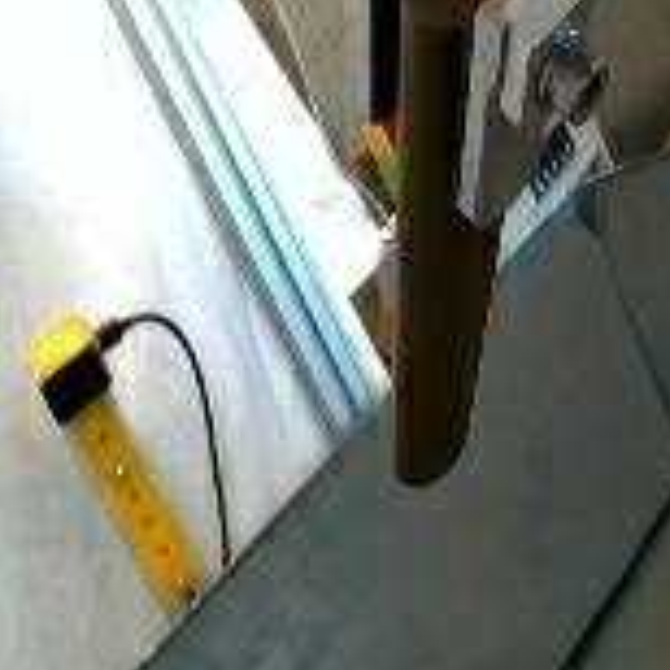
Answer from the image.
Q: The surface at x=528, y=515 and the surface at x=598, y=641: distance?
A. 4.6 cm
B. 8.0 cm
A: B
Q: Looking at this photo, what's the depth of the surface at x=528, y=515?
A. 87.2 cm
B. 50.0 cm
A: B
Q: Work out how far the surface at x=559, y=232 is from the camera's viewpoint.
A. 42.4 cm
B. 19.0 cm
C. 63.3 cm
D. 28.4 cm
A: C
Q: Can you tell me which is farther away, the surface at x=110, y=350 or the surface at x=598, y=641?
A. the surface at x=598, y=641
B. the surface at x=110, y=350
A: B
